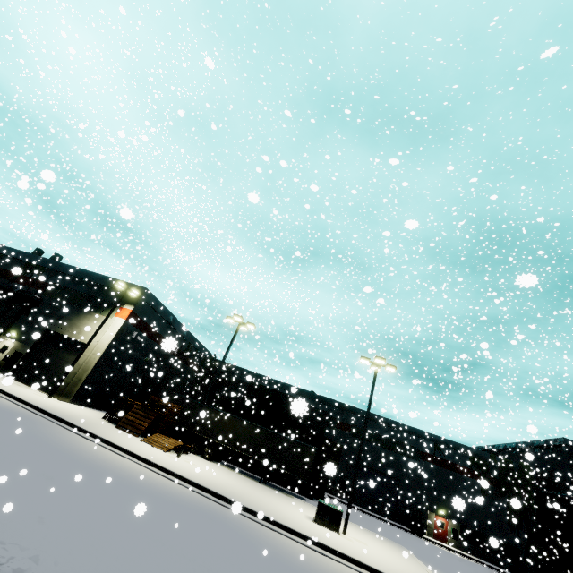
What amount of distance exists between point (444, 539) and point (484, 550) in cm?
419

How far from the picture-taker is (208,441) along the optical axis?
2345 cm

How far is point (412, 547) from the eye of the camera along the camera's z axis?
2256 centimetres

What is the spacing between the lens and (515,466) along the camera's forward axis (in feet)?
116

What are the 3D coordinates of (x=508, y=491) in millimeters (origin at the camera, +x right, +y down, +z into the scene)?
(26418, 24496, 34156)

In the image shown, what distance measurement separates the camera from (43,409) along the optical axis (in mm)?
15992

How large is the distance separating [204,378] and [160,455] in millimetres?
28243

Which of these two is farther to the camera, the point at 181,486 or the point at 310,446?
the point at 310,446

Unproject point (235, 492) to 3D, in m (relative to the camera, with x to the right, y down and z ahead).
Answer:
(-2.65, 10.63, 14.76)

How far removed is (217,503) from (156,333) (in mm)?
21612

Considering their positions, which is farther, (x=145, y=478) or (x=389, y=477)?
(x=389, y=477)

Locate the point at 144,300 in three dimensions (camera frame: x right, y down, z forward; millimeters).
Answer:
(-13644, 1334, 27547)

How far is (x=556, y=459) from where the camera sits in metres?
37.6

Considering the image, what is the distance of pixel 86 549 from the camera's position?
5711 millimetres

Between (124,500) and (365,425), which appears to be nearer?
(124,500)

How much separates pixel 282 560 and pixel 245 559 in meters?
1.73

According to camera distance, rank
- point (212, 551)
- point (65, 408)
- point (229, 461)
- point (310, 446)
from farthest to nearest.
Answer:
point (229, 461) > point (310, 446) > point (65, 408) > point (212, 551)

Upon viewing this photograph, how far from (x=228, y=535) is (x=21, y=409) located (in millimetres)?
13559

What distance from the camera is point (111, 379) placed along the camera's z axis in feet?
86.2

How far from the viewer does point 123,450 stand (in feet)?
47.6

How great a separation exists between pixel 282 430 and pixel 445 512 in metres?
22.6

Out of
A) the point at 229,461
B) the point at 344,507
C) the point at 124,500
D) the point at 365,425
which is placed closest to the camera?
the point at 124,500

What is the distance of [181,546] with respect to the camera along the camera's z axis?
7.41 m
